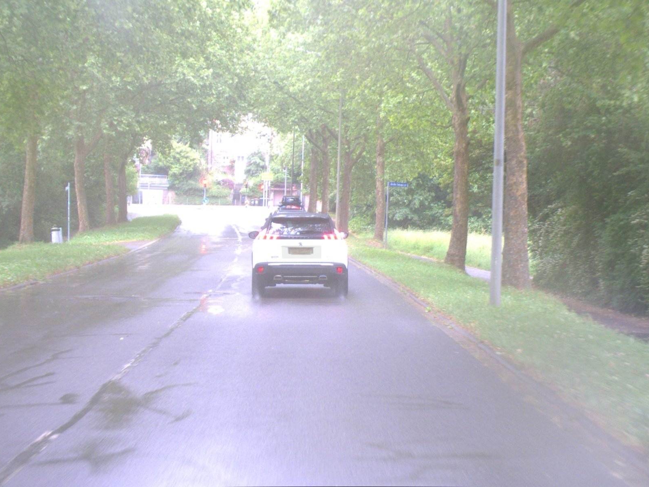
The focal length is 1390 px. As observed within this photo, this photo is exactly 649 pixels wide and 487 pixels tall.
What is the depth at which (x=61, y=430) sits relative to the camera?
30.9 feet

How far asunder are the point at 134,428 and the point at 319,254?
1504 centimetres

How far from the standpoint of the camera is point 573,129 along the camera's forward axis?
40.7 meters

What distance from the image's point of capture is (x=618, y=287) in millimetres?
41441

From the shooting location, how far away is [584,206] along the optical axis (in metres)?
45.0

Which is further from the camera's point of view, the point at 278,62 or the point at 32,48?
the point at 278,62

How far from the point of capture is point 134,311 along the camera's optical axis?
20.2 meters

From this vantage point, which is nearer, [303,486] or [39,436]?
[303,486]

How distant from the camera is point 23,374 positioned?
12.5 metres

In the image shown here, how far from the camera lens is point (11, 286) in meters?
25.5

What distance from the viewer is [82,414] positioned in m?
10.1

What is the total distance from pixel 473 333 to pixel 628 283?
2368 cm

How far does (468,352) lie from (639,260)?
78.7 feet

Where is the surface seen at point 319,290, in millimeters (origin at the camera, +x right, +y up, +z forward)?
(-90, -827, 24569)

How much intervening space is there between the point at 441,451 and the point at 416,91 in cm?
4189

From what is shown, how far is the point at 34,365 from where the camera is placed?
43.7 feet

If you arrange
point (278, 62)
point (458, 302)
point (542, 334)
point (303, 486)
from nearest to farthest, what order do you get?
point (303, 486), point (542, 334), point (458, 302), point (278, 62)

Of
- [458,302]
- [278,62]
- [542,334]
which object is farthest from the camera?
[278,62]

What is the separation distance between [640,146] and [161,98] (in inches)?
1533

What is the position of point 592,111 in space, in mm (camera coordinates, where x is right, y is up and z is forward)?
(7715, 3783, 39966)

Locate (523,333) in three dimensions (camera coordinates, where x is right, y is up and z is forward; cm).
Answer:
(230, -104, 1606)

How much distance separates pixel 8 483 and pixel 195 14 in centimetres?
4067

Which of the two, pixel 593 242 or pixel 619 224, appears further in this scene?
pixel 593 242
